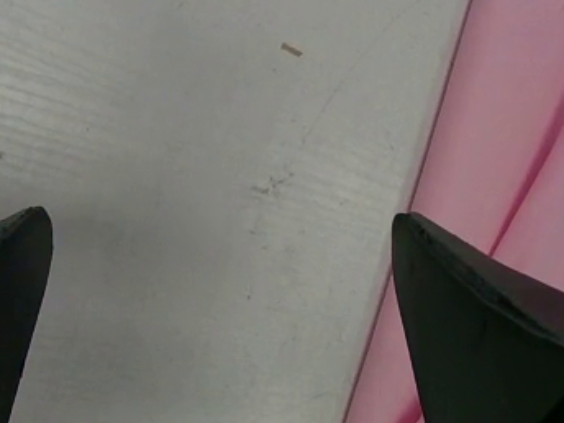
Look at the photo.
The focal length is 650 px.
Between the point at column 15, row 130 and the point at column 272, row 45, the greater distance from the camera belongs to the point at column 272, row 45.
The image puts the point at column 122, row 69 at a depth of 229 mm.
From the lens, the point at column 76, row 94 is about 221 mm away.
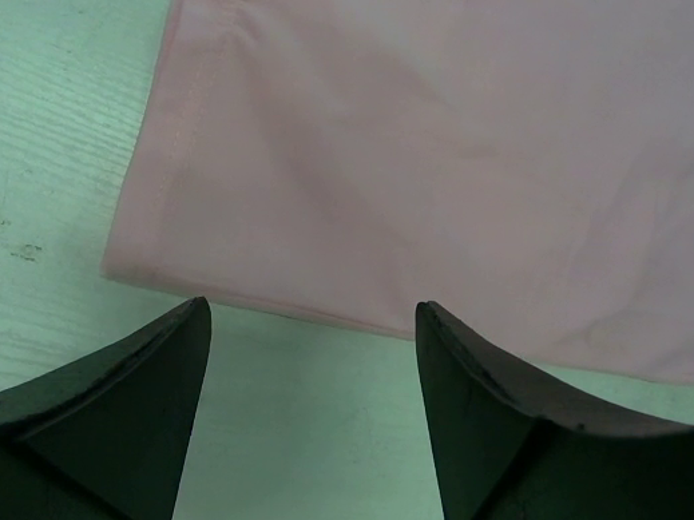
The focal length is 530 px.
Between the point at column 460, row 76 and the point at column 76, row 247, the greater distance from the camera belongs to the point at column 460, row 76.
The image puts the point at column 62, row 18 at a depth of 179 mm.
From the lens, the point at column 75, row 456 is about 72 mm away.
